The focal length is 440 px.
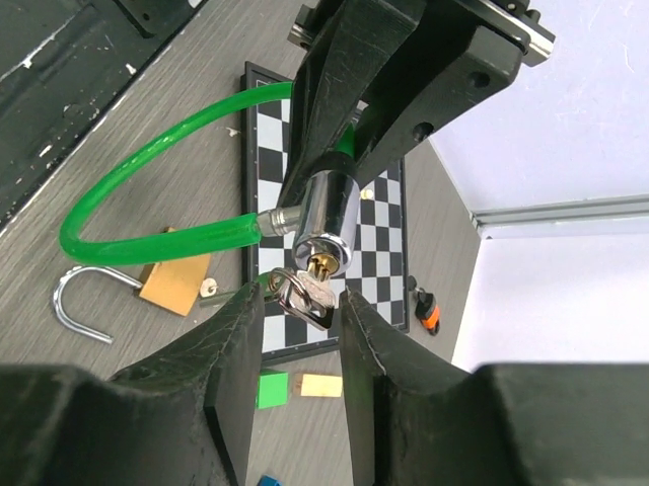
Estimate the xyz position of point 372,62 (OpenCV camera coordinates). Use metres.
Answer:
(0.017, -0.066, 0.159)

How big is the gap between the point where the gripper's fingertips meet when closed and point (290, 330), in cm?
33.7

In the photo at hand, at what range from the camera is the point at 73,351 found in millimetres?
325

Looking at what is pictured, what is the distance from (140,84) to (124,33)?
4.3cm

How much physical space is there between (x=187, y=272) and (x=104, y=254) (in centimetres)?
18.9

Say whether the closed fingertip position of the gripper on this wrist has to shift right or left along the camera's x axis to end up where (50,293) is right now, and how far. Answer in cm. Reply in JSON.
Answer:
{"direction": "left", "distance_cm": 19.5}

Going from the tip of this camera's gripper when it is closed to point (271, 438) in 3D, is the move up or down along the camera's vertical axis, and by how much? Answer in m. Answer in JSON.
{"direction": "down", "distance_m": 0.196}

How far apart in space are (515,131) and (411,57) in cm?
72.0

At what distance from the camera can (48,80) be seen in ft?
1.051

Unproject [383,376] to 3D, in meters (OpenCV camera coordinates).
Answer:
(0.010, 0.022, 0.072)

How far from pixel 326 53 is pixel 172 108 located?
27.0 centimetres

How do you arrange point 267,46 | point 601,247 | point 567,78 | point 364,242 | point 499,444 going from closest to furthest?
point 499,444 → point 267,46 → point 364,242 → point 567,78 → point 601,247

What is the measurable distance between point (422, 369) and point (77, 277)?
1.074 ft

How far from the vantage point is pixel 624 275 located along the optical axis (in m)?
0.784

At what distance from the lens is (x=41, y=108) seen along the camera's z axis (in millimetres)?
316

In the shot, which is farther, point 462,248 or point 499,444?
point 462,248

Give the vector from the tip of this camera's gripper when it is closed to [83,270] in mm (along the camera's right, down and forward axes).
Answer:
(-179, 4, 184)

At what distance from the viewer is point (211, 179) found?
43.2 cm

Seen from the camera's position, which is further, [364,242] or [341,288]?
[364,242]

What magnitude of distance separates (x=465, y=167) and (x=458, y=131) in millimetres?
96

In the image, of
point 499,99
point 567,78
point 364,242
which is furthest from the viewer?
point 499,99

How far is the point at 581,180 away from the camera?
0.841 meters

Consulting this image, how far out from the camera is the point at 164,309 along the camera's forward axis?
385mm

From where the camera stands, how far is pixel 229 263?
0.443 m

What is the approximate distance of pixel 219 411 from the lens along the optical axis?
0.233ft

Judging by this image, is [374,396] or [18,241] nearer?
[374,396]

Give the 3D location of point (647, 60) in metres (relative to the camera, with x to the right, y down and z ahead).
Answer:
(0.455, -0.258, 0.630)
